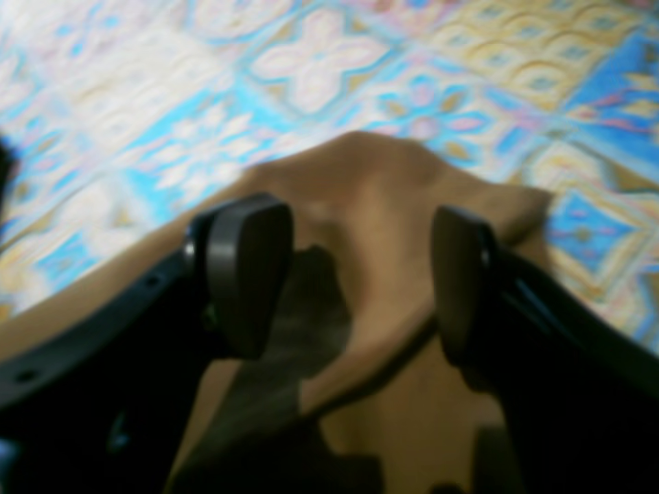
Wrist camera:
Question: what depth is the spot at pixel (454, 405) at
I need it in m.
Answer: 0.129 metres.

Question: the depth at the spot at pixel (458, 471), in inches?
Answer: 4.7 inches.

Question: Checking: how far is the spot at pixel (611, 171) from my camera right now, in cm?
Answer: 15.5 centimetres.

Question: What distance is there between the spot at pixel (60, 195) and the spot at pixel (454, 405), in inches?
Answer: 8.8 inches.

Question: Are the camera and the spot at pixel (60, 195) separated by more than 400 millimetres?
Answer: No.

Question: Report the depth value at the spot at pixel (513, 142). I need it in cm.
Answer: 17.1 centimetres.

